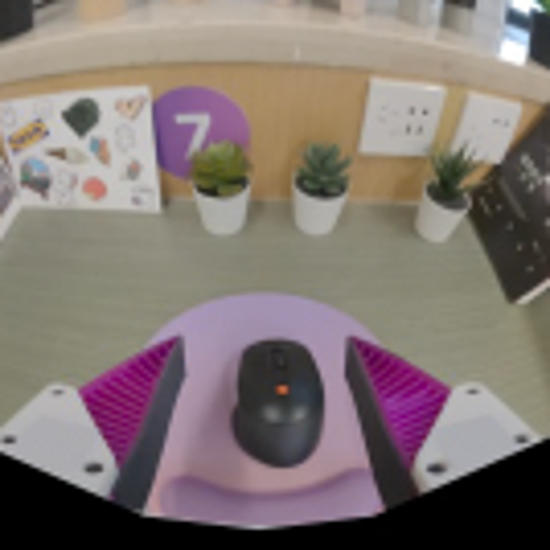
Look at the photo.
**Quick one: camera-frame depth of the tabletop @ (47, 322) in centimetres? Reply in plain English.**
I'd estimate 31 cm.

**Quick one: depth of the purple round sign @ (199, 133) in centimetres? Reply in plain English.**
I'd estimate 35 cm.

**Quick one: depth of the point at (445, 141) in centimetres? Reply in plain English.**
I'd estimate 37 cm.

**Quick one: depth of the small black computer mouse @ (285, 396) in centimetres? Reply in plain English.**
I'd estimate 24 cm.

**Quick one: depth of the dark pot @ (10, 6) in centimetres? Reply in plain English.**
I'd estimate 24 cm.

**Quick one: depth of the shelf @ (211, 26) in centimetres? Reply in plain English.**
I'd estimate 26 cm.

